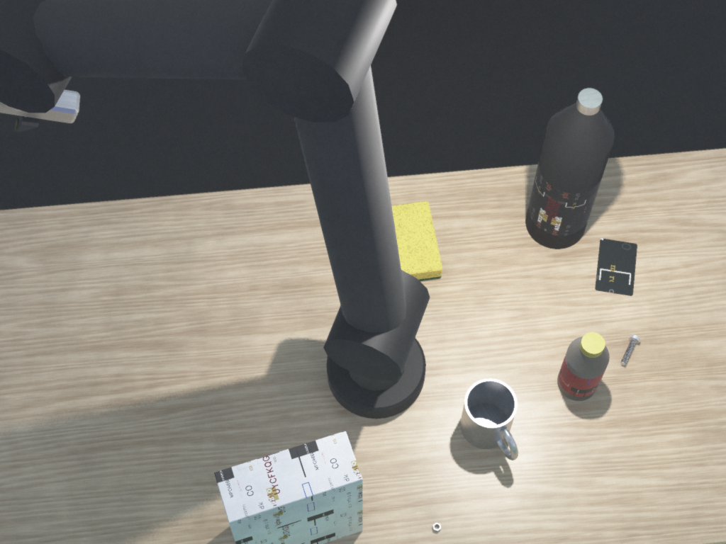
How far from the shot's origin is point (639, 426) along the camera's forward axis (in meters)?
1.658

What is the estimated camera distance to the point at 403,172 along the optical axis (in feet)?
8.875

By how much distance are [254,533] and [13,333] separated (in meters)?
0.504

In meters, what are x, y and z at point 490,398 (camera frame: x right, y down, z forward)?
(0.170, 0.170, 1.653)

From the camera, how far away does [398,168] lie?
2709 mm

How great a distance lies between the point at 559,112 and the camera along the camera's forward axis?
62.71 inches

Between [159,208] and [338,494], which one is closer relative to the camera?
[338,494]

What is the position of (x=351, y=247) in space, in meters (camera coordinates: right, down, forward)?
(-0.012, -0.026, 1.311)

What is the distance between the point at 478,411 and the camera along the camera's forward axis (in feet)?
5.457

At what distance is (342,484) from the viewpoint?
1.400m

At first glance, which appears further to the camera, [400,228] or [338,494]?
[400,228]

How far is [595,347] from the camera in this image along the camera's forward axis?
5.148ft

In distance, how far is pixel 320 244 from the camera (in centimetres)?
178.7

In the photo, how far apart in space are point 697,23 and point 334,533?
5.956ft

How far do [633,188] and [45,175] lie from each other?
1402 mm

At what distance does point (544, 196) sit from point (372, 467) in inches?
17.08

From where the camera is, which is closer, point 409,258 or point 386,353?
point 386,353
